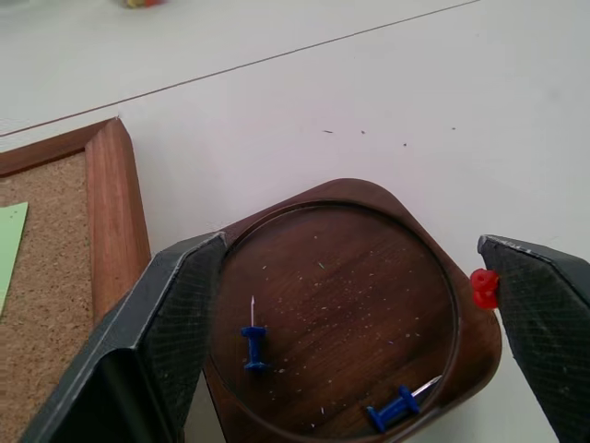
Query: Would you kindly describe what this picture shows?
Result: Two black gripper fingers, one with a small red object at its tip, are above a dark wooden tray holding two blue pushpins, beside a wood-framed cork board on a white surface.
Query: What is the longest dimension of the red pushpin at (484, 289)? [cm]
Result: 1.1
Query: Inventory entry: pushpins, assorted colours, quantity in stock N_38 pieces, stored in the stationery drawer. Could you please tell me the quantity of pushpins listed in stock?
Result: The listed quantity in stock is N_38 pieces.
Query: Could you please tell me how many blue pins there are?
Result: There are two blue pins.
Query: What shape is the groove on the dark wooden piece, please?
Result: Round, like a circle.
